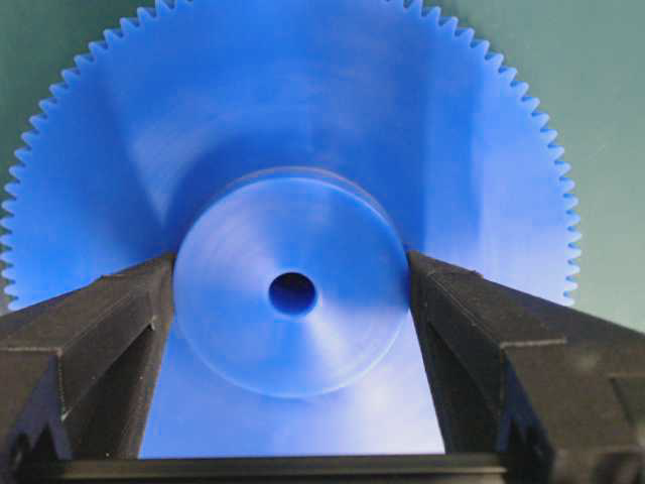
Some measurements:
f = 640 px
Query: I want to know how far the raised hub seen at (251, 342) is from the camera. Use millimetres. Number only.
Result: 165
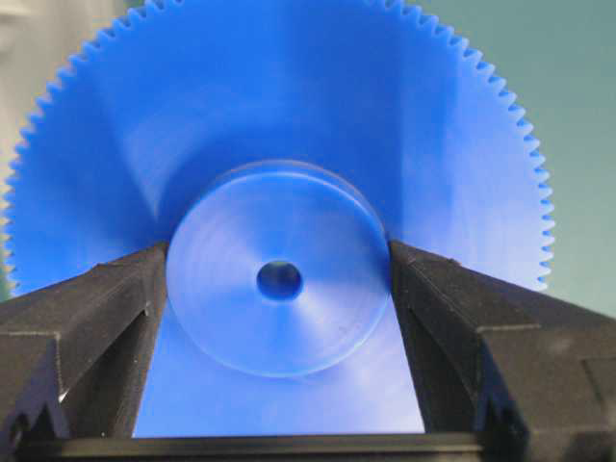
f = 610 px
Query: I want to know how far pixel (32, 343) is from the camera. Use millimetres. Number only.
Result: 97
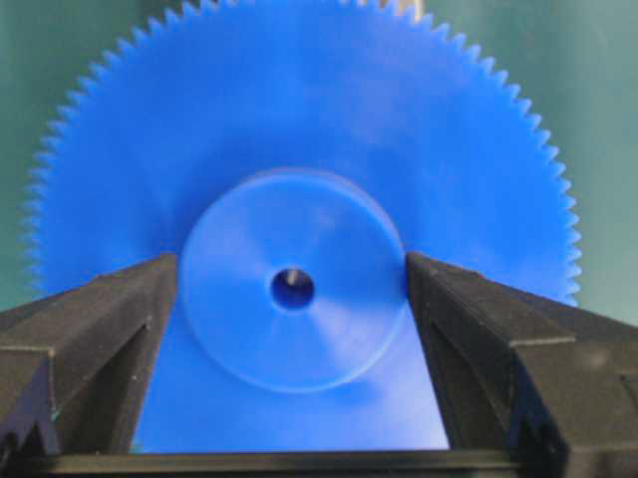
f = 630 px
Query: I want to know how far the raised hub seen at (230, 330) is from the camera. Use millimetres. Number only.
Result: 167
